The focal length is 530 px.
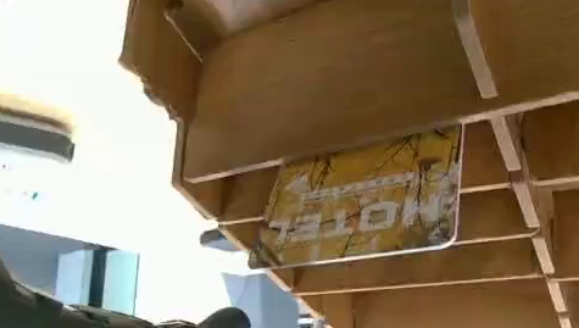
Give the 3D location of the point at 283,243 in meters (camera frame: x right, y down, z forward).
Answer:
(-0.001, 0.020, 0.131)

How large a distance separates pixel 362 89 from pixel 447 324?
135mm

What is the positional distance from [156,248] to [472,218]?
0.531 meters

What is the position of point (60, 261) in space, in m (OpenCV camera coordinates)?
(-1.767, 0.757, 4.099)

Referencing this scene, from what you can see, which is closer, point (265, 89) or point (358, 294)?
point (265, 89)

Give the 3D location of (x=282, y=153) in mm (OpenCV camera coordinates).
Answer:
(-2, -3, 154)

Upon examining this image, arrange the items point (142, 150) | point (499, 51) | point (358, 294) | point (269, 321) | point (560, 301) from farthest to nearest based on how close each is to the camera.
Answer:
point (269, 321) → point (142, 150) → point (358, 294) → point (560, 301) → point (499, 51)

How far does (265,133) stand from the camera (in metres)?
0.161

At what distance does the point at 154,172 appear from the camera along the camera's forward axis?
39.8cm

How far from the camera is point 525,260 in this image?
0.572 ft

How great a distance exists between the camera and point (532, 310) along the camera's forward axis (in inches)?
8.41

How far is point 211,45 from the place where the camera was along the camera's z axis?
0.190 meters

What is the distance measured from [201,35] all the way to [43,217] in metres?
0.400

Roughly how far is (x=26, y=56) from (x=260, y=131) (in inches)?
5.90

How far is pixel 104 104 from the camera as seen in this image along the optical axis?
29.7 centimetres

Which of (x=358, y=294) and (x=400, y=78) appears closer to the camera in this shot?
(x=400, y=78)

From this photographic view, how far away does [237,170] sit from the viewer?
163 mm

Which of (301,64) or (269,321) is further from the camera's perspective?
(269,321)

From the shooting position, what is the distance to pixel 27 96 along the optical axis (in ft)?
0.951

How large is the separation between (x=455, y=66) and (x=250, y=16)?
0.251ft

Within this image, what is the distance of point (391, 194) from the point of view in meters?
0.124

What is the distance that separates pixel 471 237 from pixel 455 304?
0.082m

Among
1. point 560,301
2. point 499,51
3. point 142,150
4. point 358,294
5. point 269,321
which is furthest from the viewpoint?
point 269,321
